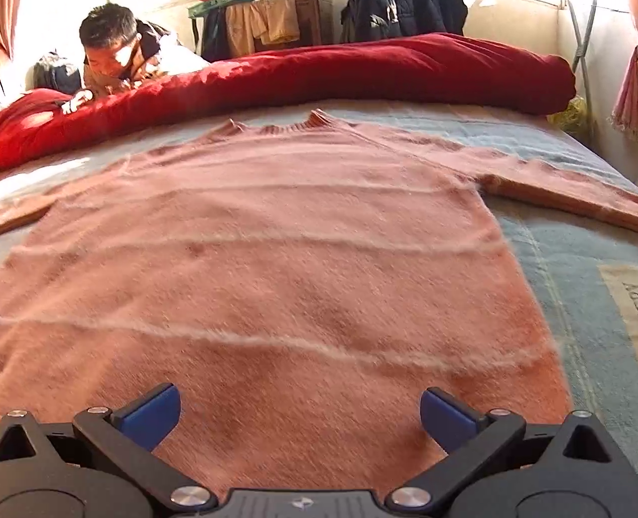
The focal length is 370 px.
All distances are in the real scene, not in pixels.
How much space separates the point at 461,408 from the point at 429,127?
532 mm

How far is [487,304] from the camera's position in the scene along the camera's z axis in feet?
0.658

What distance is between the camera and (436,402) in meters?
0.114

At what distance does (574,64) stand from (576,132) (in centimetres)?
48.5

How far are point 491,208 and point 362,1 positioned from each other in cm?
142.4

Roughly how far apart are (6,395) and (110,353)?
82 mm

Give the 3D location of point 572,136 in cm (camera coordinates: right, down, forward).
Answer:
(153.5, -79.4, 180.7)

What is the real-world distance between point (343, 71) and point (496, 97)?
33.7cm

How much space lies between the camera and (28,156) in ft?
2.592

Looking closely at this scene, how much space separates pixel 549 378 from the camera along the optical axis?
0.151 metres

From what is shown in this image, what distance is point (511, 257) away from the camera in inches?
8.97

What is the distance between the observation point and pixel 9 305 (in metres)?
0.234

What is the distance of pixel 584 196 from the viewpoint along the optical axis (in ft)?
1.035

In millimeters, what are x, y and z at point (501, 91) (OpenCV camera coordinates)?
(400, -379, 695)

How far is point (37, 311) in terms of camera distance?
22.2cm

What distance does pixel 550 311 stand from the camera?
201mm

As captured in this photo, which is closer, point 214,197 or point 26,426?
point 26,426

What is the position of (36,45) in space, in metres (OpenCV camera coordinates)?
(-1.516, -1.255, 1.362)

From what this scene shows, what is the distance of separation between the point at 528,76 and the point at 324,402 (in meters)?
0.847

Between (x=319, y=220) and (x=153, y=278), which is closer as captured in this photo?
(x=153, y=278)

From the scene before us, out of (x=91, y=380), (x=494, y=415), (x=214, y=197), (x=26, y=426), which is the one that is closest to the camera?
(x=26, y=426)

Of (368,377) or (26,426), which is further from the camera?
(368,377)

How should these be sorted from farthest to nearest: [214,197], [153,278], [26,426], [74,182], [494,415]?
[74,182]
[214,197]
[153,278]
[494,415]
[26,426]
